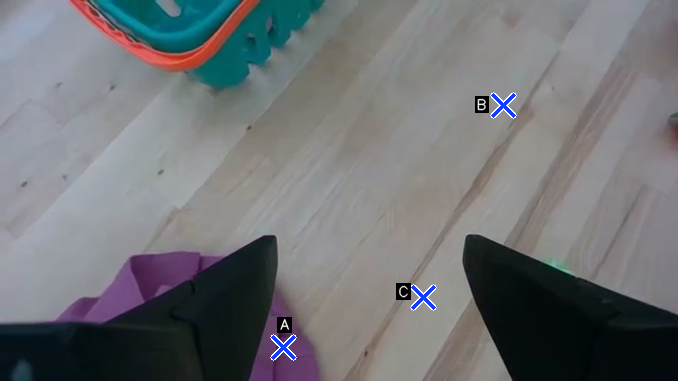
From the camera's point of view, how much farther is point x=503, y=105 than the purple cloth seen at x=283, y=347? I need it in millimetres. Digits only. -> 67
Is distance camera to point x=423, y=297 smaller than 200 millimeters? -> No
